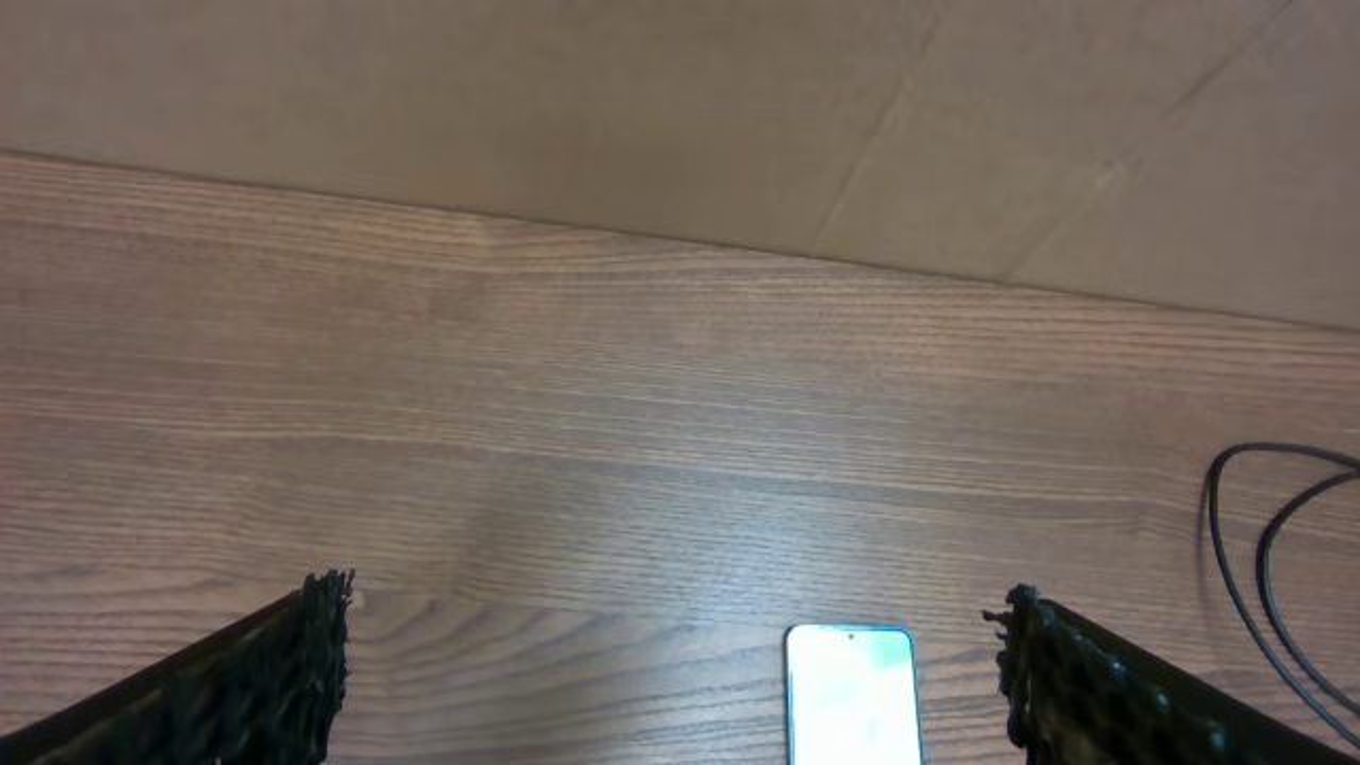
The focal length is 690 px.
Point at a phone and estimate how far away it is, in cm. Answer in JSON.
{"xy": [853, 661], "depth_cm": 39.7}
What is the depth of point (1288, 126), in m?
0.357
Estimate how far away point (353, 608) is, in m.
0.384
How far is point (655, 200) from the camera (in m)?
0.455
